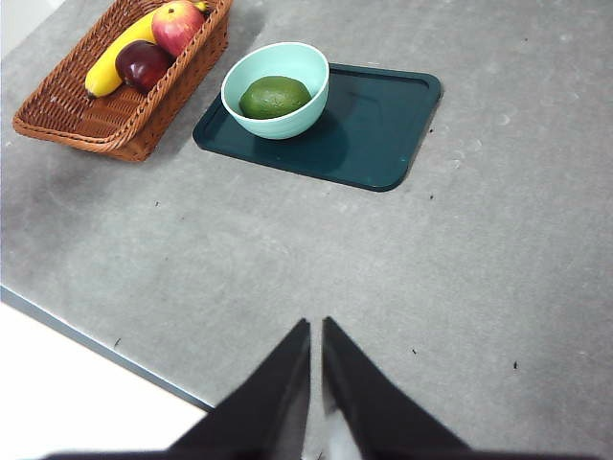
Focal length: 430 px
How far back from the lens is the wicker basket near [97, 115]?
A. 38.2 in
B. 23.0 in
B
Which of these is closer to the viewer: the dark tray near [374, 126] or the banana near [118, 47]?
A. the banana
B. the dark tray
B
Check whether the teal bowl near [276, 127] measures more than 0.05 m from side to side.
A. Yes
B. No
A
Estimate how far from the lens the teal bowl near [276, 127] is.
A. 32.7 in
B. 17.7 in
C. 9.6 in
B
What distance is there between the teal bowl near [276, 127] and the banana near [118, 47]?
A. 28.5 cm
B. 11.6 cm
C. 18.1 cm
A
